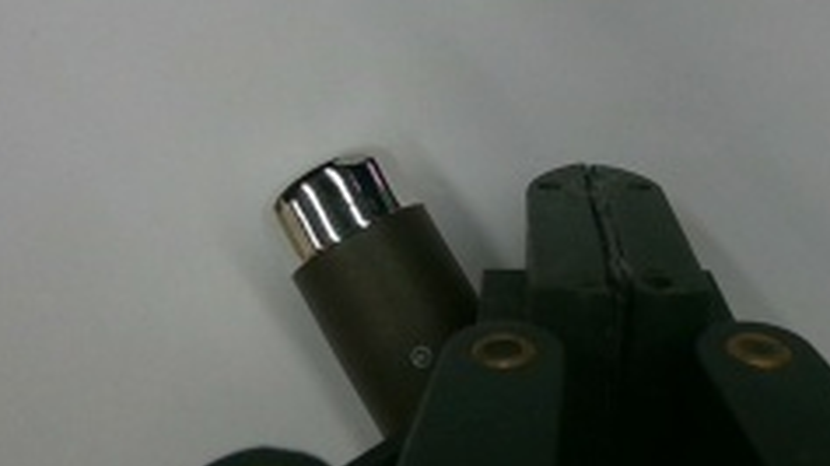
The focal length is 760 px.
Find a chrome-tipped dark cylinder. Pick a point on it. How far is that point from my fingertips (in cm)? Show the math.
Where the fingertips would meet: at (583, 243), depth ≈ 11.2 cm
Chrome-tipped dark cylinder: at (362, 257), depth ≈ 8.6 cm
Ahead = object depth - fingertip depth = 8.6 - 11.2 = -2.6 cm
Right of the fingertips ≈ -2.7 cm
Down from the fingertips ≈ 0.0 cm
Straight-line distance = √(ahead² + right² + down²) = √((-2.6)² + (-2.7)² + 0.0²) = 3.7 cm
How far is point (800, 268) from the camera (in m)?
0.117
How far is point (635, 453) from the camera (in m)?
0.075
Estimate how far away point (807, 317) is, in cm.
11.5
